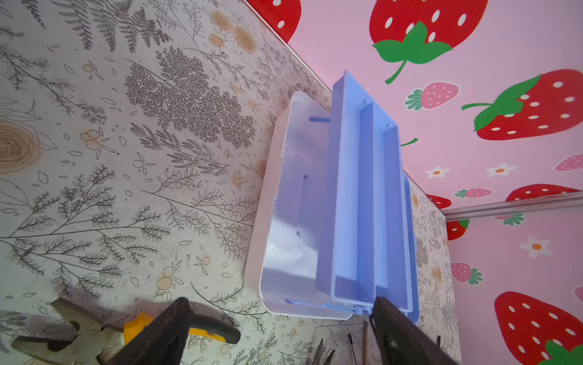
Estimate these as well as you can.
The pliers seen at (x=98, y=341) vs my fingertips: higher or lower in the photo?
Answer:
lower
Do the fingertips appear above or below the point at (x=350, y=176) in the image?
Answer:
below
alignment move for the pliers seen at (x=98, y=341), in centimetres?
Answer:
left by 14.1 centimeters, then down by 7.8 centimeters
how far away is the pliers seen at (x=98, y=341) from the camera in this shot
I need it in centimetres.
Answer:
approximately 15.6 centimeters
